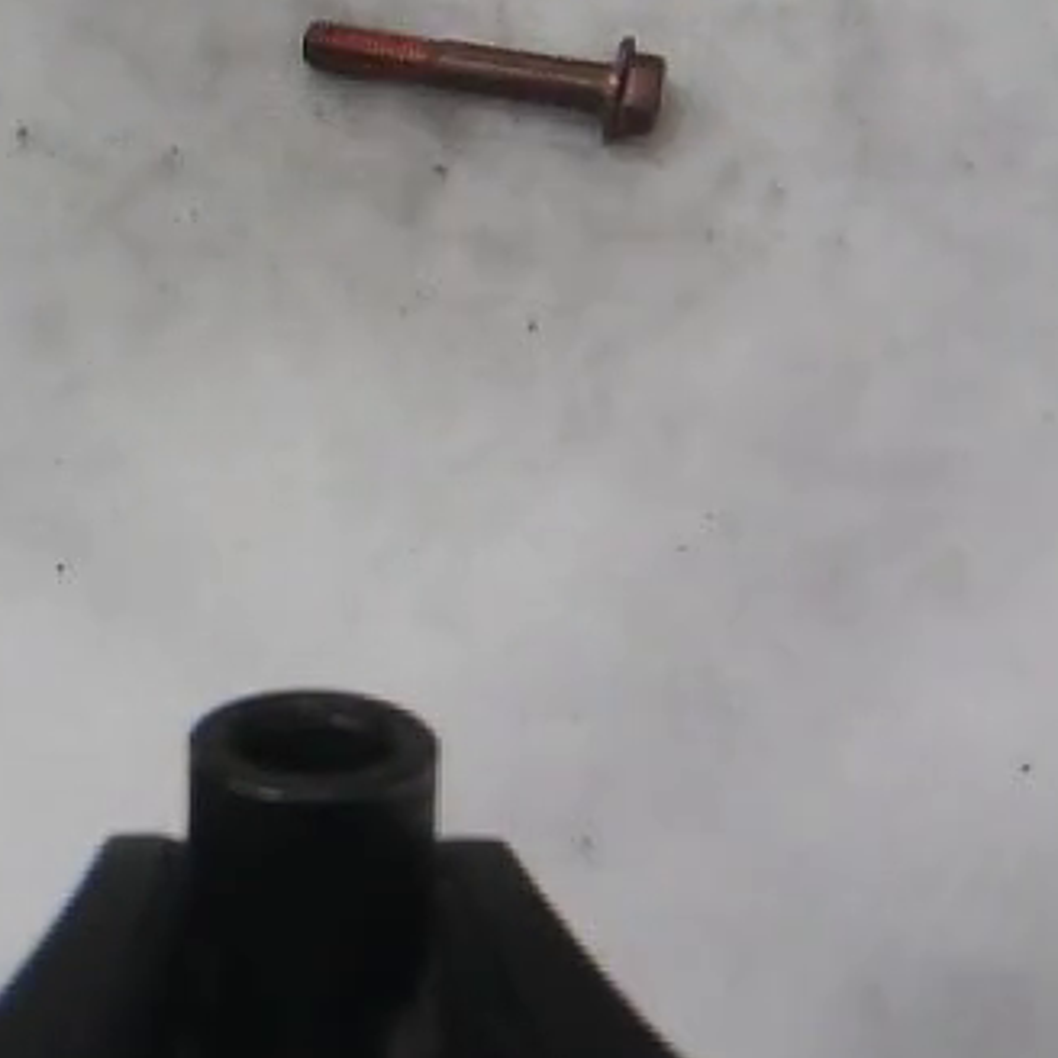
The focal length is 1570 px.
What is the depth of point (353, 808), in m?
0.102
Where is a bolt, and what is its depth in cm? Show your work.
Pixel: (617, 91)
Opposite edges: (341, 76), (664, 90)
Size in the image = √((664 - 341)² + (90 - 76)²) = 323 px
Physical size ≈ 6.7 cm
Depth = focal length × physical size / size in the image = 1570 × 6.7 / 323 = 32.6 cm
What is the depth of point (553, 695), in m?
0.311
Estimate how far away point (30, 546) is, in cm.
32.9
